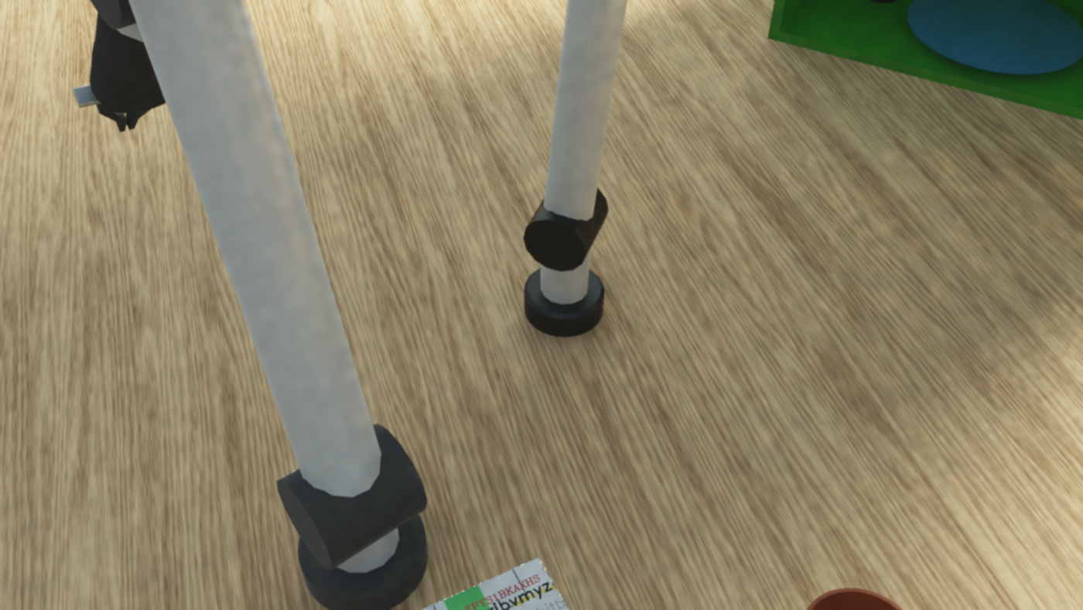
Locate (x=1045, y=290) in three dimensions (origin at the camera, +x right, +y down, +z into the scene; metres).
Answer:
(0.556, -0.016, 1.155)

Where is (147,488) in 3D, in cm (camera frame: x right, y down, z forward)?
(-36.2, 16.9, 96.1)

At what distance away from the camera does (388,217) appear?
123.4cm

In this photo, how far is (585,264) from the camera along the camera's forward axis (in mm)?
1061

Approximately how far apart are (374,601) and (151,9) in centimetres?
49.7

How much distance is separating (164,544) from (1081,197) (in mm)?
1102

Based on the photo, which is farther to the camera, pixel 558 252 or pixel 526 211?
pixel 526 211

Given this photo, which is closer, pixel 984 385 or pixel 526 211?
pixel 984 385

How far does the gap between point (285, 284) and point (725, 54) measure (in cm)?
97.4

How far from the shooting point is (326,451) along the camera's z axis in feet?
2.52

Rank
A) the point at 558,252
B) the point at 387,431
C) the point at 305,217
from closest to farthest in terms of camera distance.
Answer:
the point at 305,217 < the point at 387,431 < the point at 558,252

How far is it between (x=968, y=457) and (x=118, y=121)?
0.82 m

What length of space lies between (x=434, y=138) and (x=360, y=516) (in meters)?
0.66

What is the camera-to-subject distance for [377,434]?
83.3 cm

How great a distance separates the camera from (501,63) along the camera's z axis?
1.47 m

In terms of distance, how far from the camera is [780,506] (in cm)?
95.3

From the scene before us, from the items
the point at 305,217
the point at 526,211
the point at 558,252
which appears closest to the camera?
the point at 305,217

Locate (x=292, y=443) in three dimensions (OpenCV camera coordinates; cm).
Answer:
(-18.5, 10.3, 77.9)

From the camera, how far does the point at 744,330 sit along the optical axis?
1.11 meters

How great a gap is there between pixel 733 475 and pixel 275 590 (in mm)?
424

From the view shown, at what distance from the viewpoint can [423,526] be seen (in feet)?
2.95

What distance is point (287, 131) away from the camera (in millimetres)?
1352

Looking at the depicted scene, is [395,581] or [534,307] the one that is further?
[534,307]
